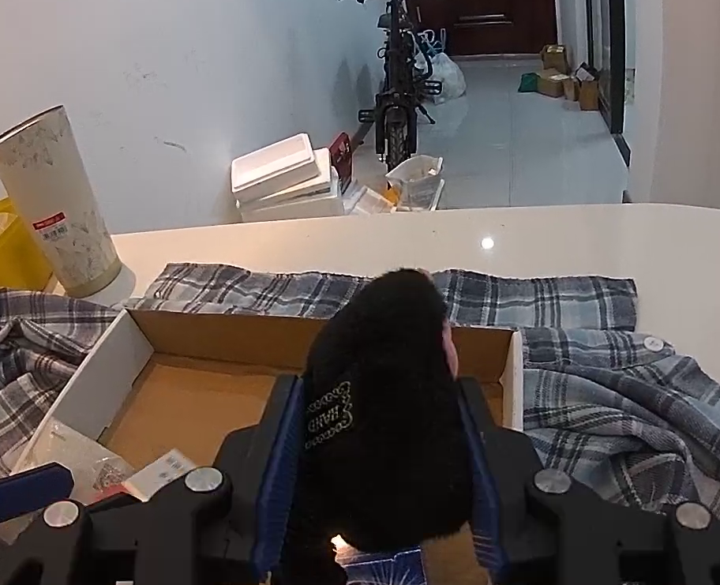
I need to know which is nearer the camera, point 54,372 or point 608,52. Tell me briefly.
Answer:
Point 54,372, it seems.
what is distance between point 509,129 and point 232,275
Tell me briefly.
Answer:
approx 230.4 centimetres
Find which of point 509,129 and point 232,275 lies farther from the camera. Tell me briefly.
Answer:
Point 509,129, by depth.
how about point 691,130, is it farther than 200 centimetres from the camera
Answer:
No.
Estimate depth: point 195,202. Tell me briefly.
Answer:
Approximately 124.7 centimetres.
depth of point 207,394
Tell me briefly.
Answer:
27.3 centimetres or so.
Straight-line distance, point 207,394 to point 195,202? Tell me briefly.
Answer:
approx 107.9 centimetres
